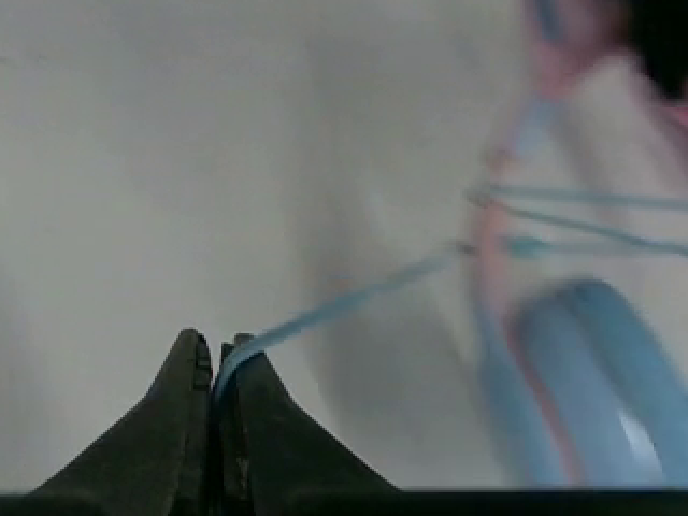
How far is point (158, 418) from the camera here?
0.101m

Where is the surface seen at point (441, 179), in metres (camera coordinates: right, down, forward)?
(0.050, -0.041, 0.450)

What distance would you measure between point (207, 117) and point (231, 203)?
47 mm

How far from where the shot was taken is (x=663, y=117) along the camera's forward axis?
0.503 metres

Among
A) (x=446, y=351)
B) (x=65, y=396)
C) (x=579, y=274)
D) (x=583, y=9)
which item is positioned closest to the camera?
(x=583, y=9)

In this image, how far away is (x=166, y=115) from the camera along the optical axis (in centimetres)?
41.4

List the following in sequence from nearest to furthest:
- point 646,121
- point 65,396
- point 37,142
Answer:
1. point 65,396
2. point 37,142
3. point 646,121

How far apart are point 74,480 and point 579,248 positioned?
0.409 meters

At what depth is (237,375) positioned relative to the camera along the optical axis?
12.0cm

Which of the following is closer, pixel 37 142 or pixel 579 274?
pixel 37 142

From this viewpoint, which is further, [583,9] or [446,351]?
[446,351]

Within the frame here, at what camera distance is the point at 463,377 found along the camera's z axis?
42.3 cm

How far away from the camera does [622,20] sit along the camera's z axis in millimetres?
283

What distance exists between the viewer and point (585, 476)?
0.912 ft

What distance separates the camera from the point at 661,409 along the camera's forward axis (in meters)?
0.278

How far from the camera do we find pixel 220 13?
43.8 cm

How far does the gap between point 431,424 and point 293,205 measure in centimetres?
12.3

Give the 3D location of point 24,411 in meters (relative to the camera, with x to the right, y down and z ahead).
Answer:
(-0.139, 0.067, 0.356)

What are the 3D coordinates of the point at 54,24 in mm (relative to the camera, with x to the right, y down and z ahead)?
(-146, -119, 409)

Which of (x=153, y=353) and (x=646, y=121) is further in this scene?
(x=646, y=121)

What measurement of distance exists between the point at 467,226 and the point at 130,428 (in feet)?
1.187

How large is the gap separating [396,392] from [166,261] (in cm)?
12.5

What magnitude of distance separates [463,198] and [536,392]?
177mm
